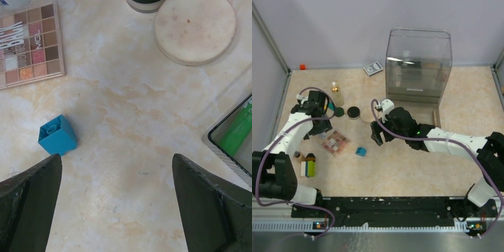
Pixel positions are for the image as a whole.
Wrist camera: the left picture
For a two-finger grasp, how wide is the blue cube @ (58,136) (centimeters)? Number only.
3.8
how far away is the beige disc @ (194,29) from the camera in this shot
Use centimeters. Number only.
24.7
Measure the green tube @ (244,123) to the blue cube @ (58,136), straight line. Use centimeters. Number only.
18.9
